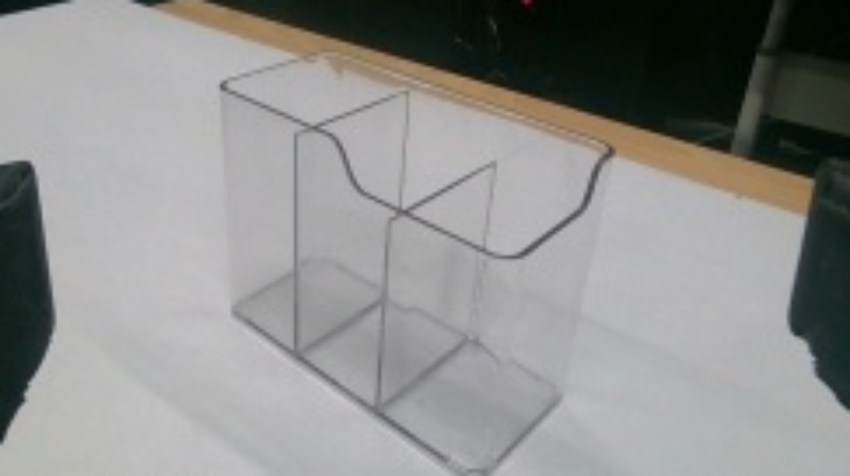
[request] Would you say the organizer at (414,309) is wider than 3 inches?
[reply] Yes.
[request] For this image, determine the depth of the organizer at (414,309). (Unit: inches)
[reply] 9.3 inches.
